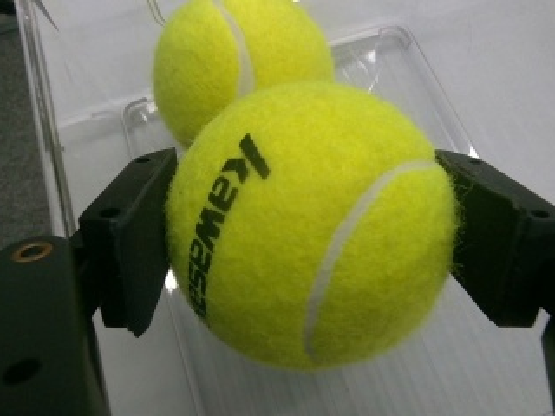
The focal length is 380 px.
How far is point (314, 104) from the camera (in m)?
0.080
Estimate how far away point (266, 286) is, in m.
0.075
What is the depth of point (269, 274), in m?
0.074
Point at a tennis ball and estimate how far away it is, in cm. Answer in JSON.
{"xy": [311, 203], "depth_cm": 7.2}
